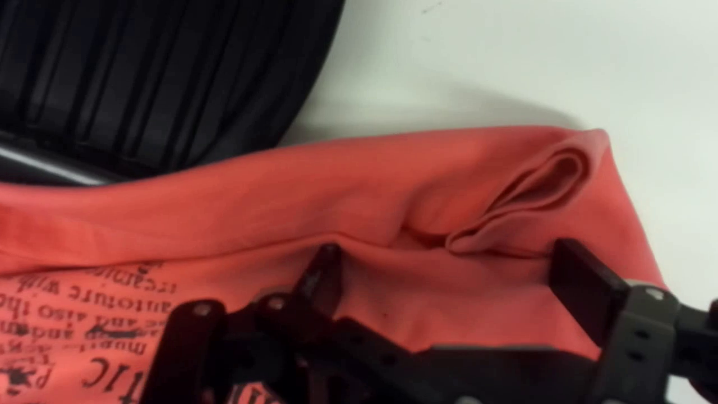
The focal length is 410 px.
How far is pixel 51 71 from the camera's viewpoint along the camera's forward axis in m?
0.145

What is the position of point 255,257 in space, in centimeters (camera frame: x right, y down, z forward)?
(-3.7, 1.9, 14.6)

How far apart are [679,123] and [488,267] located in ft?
0.326

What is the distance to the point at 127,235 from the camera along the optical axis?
0.138 m

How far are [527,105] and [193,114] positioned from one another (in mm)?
126

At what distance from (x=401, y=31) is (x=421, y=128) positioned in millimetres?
37

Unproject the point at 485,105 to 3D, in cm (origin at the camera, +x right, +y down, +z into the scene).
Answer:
(4.9, -3.8, 16.0)

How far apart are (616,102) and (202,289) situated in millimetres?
173

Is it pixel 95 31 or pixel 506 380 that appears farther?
pixel 95 31

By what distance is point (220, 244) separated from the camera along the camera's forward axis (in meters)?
0.143

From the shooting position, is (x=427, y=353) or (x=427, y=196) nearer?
(x=427, y=353)

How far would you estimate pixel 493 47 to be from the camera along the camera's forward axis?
15.9cm

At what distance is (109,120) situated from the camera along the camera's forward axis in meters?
0.147

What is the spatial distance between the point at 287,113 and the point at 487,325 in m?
0.104

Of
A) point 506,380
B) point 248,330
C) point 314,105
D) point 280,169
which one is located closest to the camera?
point 506,380

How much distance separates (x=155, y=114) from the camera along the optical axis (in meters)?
0.148

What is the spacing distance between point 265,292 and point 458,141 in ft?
0.284

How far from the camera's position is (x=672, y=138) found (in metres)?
0.165

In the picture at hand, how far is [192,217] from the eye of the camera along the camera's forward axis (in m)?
0.136

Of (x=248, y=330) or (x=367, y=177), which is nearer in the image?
(x=248, y=330)

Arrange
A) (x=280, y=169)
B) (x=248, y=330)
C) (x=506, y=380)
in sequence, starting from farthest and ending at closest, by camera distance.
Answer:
(x=280, y=169) > (x=248, y=330) > (x=506, y=380)

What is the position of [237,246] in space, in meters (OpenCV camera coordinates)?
(-0.043, 0.015, 0.144)

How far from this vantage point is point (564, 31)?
0.527 feet
